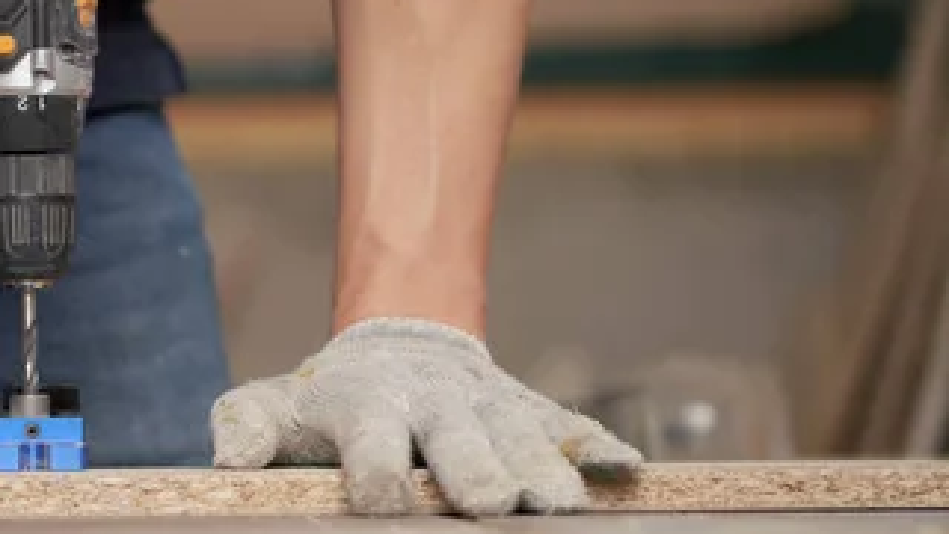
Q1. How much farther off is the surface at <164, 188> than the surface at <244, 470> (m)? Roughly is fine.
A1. 0.3 metres

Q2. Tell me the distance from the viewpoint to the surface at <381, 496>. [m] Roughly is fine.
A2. 1.2 metres

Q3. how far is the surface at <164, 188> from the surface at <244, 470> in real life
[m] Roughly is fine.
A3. 0.3 metres

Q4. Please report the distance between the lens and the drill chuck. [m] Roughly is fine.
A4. 1.3 metres

